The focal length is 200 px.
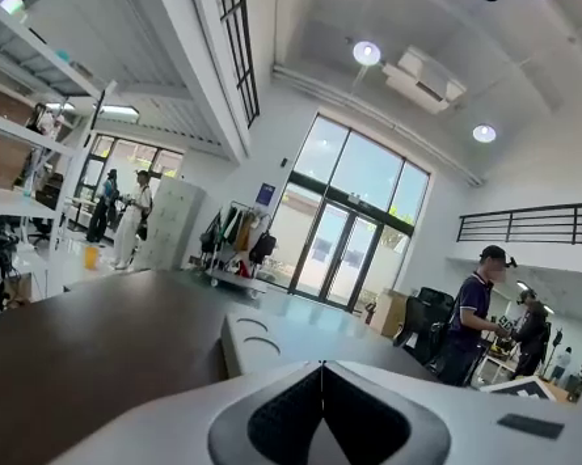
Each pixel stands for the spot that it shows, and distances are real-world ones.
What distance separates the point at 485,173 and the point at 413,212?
8.764 ft

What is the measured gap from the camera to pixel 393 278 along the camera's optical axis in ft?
15.548

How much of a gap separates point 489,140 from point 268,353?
5.931 metres

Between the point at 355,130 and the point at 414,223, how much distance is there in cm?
301.5

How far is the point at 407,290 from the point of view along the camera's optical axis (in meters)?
4.470

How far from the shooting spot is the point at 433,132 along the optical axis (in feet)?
14.590

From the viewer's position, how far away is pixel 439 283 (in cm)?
447.8

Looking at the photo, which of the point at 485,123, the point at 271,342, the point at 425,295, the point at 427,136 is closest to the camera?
the point at 271,342

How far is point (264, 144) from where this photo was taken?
4515 mm

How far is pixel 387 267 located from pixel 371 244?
0.791m

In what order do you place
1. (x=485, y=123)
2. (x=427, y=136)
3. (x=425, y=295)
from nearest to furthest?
(x=425, y=295) < (x=485, y=123) < (x=427, y=136)

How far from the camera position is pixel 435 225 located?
15.131 ft

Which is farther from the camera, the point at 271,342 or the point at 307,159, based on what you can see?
the point at 307,159

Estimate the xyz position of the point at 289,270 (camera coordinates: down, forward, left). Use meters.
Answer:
(0.903, 4.671, 0.058)

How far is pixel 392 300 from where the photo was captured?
3.582 meters

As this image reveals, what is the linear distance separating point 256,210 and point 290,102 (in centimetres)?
286.5

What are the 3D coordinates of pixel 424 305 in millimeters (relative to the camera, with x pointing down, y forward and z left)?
(745, 1686, -1392)

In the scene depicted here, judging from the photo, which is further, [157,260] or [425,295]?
[157,260]

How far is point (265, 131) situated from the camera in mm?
4538

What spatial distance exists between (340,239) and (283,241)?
1.383 m

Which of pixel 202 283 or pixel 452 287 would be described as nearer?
pixel 202 283

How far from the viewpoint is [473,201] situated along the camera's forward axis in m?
4.364

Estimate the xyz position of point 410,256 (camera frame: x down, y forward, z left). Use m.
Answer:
(0.544, 4.533, -3.107)
